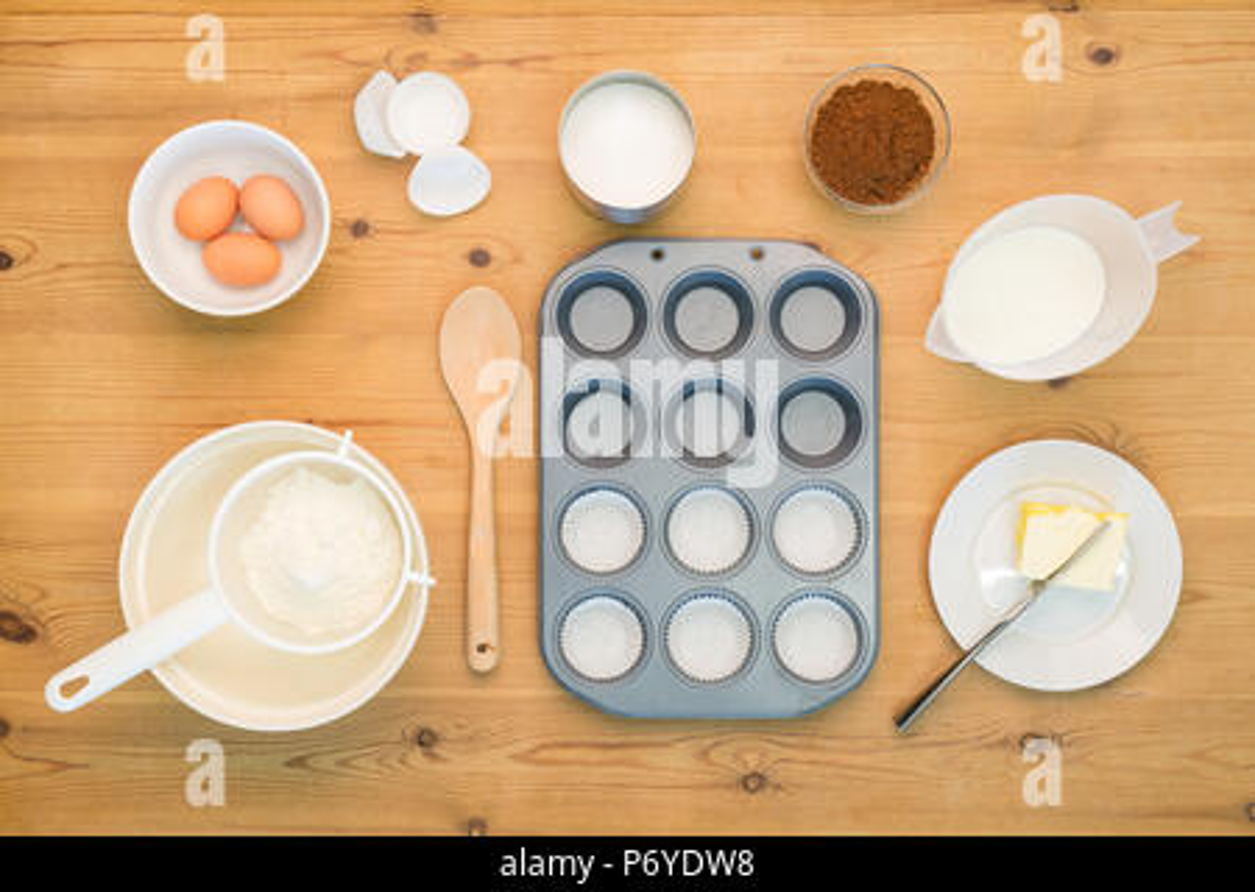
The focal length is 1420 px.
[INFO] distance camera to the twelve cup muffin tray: 106.8 cm
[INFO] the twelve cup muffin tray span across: 24.9 cm
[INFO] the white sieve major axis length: 26.9 cm
